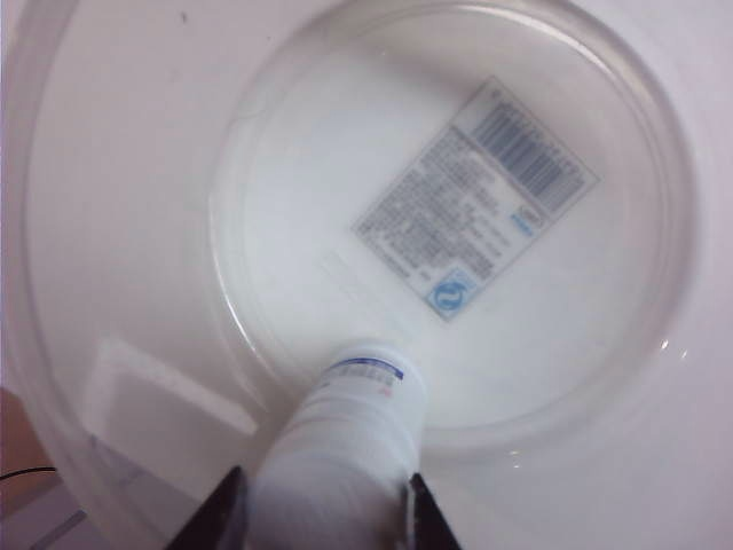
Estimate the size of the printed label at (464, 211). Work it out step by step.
Actual size ≈ 5.9 cm
Endpoints: (401, 277), (544, 129)
Size in pixels = √((544 - 401)² + (277 - 129)²) = 206 px
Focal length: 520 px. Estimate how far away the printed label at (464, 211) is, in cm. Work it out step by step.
Distance = focal length · actual size / size in pixels = 520 · 5.9 / 206 = 14.9 cm
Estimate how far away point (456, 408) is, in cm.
16.6
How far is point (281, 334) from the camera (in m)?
0.170
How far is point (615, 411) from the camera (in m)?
0.159
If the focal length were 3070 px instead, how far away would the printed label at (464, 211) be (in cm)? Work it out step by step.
Distance = focal length · actual size / size in pixels = 3070 · 5.9 / 206 = 87.9 cm
